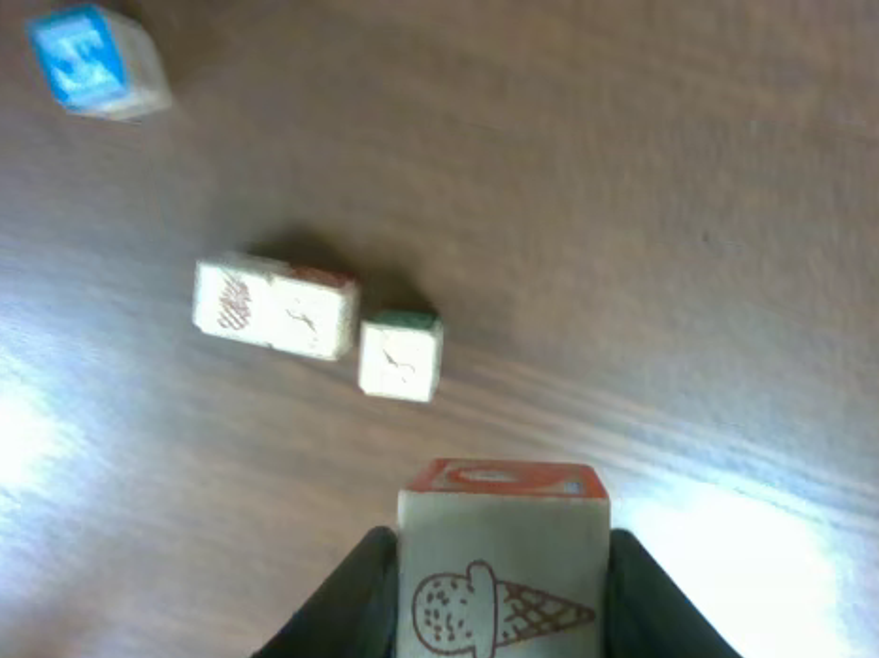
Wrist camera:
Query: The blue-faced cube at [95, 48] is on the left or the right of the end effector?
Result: left
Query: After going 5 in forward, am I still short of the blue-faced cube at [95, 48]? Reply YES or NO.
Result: YES
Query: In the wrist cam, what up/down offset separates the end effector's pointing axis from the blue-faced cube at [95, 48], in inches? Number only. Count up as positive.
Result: 3.0
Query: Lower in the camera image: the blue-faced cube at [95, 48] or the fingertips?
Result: the fingertips
